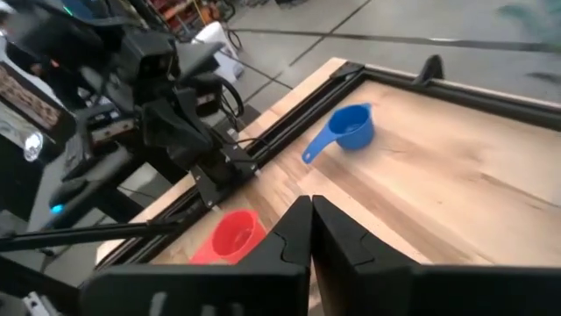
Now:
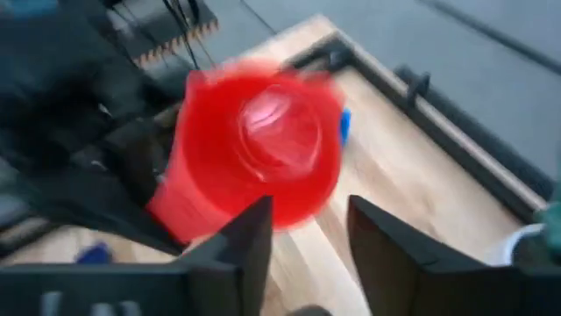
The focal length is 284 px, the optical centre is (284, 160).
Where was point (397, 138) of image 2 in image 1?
[424, 115]
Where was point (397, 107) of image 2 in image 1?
[418, 93]
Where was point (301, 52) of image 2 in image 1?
[322, 85]
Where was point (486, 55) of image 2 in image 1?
[527, 65]
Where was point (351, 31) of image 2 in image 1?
hidden
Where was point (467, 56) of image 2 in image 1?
[506, 72]
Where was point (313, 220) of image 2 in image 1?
[359, 204]
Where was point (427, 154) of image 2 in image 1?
[458, 117]
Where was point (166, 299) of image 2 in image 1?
on the gripper
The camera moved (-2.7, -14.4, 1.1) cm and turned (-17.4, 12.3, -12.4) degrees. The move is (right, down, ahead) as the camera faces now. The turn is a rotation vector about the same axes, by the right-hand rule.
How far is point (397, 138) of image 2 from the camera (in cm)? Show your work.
Same point in image 1: (424, 115)
Lens distortion: small
Corrected for the turn = (424, 115) rotated by (17.4, -12.3, 12.4) degrees = (378, 54)
Shift in y = 54 - 138 = -84 px
Pixels from centre = 54 - 160 = -106 px
Depth = (focal length · move down - pixels from centre · move ahead) / shift = (284 · (-14.4) - (-106) · 1.1) / (-84) = (-4089.6 - (-116.6)) / (-84) = -3973 / (-84) = 47.3 cm
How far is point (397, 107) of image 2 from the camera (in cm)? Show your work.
Same point in image 1: (418, 93)
Lens distortion: small
Corrected for the turn = (418, 93) rotated by (17.4, -12.3, 12.4) degrees = (380, 29)
Shift in y = 29 - 107 = -78 px
Pixels from centre = 29 - 160 = -131 px
Depth = (focal length · move down - pixels from centre · move ahead) / shift = (284 · (-14.4) - (-131) · 1.1) / (-78) = (-4089.6 - (-144.1)) / (-78) = -3945.5 / (-78) = 50.6 cm
